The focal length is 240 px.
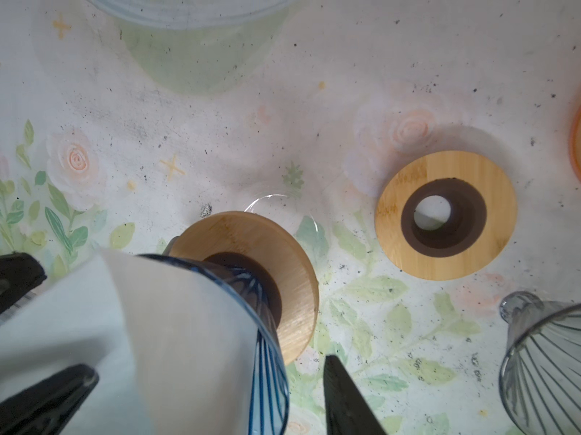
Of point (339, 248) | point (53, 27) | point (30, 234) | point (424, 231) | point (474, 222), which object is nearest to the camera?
point (474, 222)

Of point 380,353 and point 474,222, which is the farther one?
point 380,353

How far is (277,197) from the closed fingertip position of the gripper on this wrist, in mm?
179

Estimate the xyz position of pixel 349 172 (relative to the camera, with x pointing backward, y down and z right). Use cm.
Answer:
(-23.4, -3.9, 5.5)

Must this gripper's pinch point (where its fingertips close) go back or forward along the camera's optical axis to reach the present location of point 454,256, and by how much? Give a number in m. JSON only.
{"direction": "forward", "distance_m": 0.111}

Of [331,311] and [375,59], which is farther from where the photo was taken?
[331,311]

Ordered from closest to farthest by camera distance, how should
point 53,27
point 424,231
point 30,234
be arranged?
point 424,231
point 53,27
point 30,234

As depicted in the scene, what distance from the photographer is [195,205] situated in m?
0.28

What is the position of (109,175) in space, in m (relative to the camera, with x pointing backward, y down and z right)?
(-0.296, -0.048, -0.224)

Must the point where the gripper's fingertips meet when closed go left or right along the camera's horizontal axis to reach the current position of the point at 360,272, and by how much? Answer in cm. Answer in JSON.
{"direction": "right", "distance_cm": 7.5}

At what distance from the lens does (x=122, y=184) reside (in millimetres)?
294

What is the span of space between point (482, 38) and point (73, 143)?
1.400ft

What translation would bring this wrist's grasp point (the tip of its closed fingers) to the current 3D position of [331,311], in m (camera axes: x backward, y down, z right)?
(-0.175, 0.043, 0.049)

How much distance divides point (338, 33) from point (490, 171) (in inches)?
6.23

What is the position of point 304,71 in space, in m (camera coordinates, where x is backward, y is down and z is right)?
(-0.226, -0.122, 0.012)

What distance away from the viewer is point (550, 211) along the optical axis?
20.5cm

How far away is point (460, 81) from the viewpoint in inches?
7.96

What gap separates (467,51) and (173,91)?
0.867 feet

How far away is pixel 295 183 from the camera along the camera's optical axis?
247 millimetres

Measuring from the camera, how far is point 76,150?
30.0 cm

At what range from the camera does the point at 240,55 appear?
235 millimetres

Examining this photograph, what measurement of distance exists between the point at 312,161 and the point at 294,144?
2.4cm

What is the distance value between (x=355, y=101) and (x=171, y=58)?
0.614 ft

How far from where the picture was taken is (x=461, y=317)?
0.24 metres

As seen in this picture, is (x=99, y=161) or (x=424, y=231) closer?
(x=424, y=231)

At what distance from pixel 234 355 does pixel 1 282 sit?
0.12m

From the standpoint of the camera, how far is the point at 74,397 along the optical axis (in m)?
0.08
